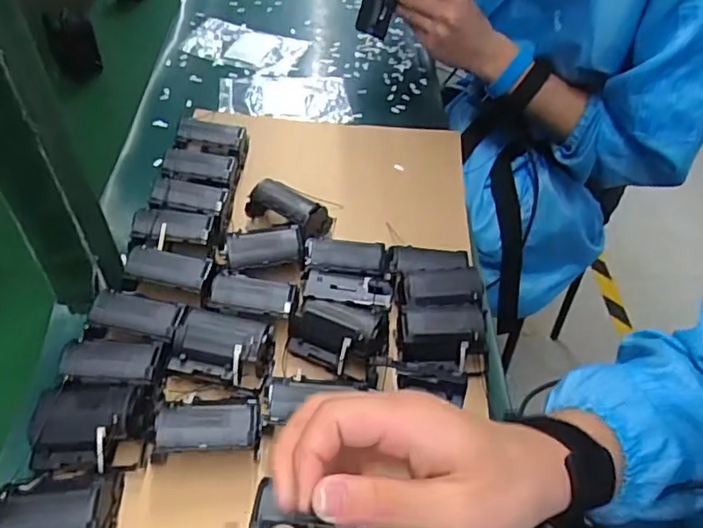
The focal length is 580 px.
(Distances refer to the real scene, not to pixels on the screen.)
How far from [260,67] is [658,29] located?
458mm

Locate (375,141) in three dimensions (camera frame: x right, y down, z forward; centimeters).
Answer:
(2.8, -14.1, 66.8)

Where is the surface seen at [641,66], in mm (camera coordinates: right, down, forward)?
(295, -201, 582)

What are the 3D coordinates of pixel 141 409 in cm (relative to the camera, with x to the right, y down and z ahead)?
(-14.0, 9.7, 39.2)

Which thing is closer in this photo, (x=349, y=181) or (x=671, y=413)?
(x=671, y=413)

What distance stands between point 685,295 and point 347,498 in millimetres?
1443

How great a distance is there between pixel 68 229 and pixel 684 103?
588 mm

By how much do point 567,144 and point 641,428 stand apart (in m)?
0.448

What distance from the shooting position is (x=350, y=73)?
2.468ft

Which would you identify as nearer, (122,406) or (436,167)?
(122,406)

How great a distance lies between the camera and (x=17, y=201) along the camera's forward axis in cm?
39.8

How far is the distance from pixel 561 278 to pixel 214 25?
2.043 ft

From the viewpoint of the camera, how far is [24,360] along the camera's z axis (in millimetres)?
452

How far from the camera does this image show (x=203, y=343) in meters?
0.420

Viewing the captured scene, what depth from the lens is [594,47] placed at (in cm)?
60.8

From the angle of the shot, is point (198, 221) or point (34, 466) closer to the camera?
point (34, 466)

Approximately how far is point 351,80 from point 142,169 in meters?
0.292

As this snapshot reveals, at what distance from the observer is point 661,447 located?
0.338 metres

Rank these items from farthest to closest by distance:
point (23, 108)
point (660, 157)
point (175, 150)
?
point (660, 157)
point (175, 150)
point (23, 108)

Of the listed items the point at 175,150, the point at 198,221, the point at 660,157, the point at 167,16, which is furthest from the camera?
the point at 167,16

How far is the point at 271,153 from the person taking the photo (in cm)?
66.5

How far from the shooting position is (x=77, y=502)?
33.8 centimetres

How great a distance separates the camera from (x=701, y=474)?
35.6 centimetres
